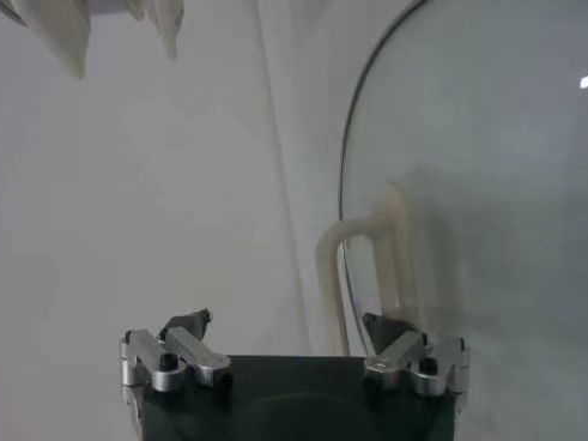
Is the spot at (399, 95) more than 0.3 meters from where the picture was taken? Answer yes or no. no
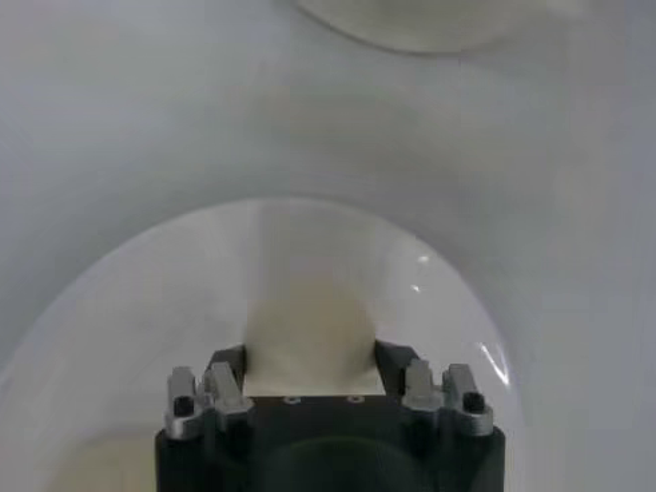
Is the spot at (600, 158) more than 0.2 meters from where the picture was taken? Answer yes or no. yes
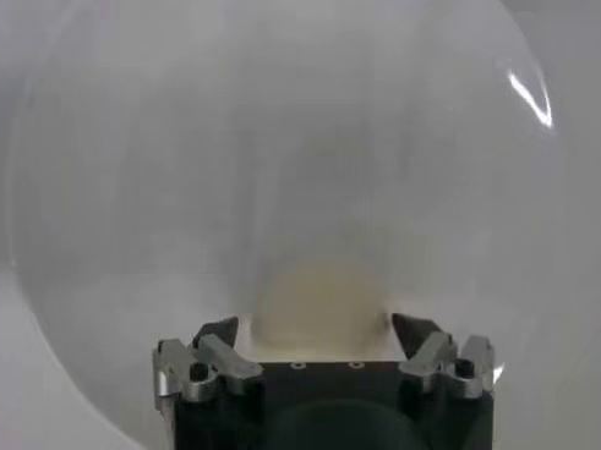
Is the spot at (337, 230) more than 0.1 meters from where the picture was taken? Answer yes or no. yes
